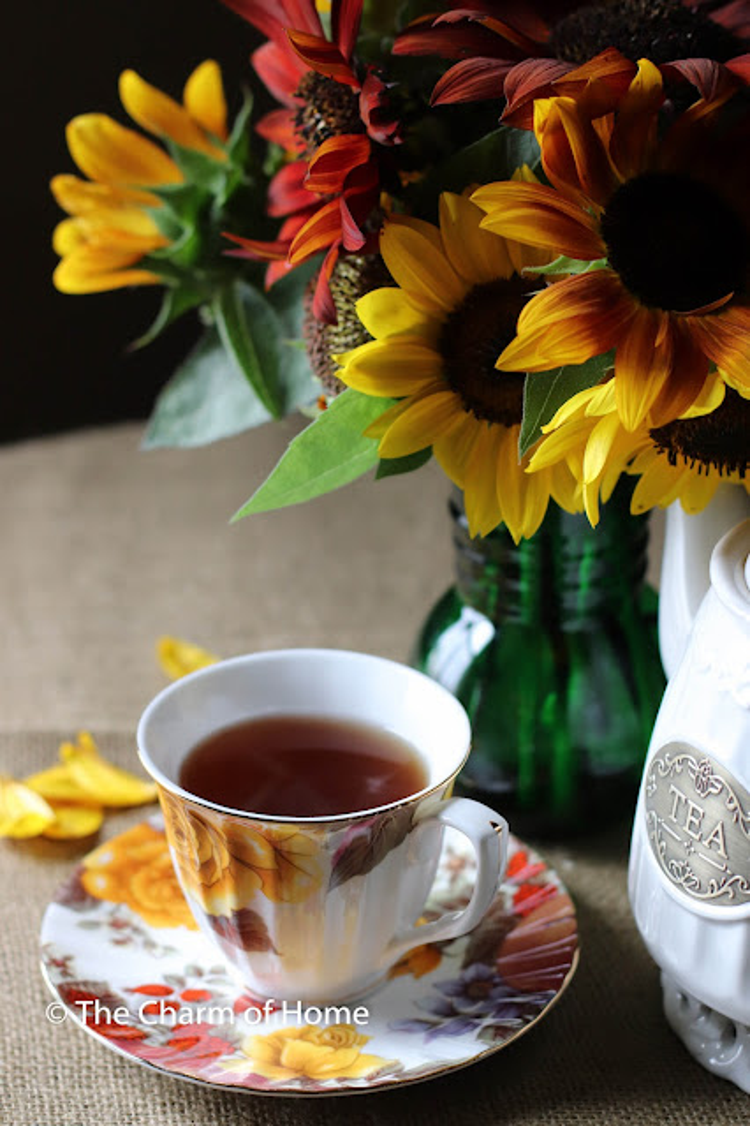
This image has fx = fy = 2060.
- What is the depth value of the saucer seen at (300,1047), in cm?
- The saucer seen at (300,1047) appears at a camera distance of 54.7 centimetres.
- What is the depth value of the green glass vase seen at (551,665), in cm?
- The green glass vase seen at (551,665) appears at a camera distance of 63.2 centimetres.
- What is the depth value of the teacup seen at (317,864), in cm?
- The teacup seen at (317,864) appears at a camera distance of 53.7 centimetres.
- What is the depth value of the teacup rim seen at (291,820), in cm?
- The teacup rim seen at (291,820) appears at a camera distance of 52.8 centimetres.
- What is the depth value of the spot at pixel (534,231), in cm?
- The spot at pixel (534,231) appears at a camera distance of 49.6 centimetres.
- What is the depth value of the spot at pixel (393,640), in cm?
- The spot at pixel (393,640) appears at a camera distance of 79.8 centimetres.
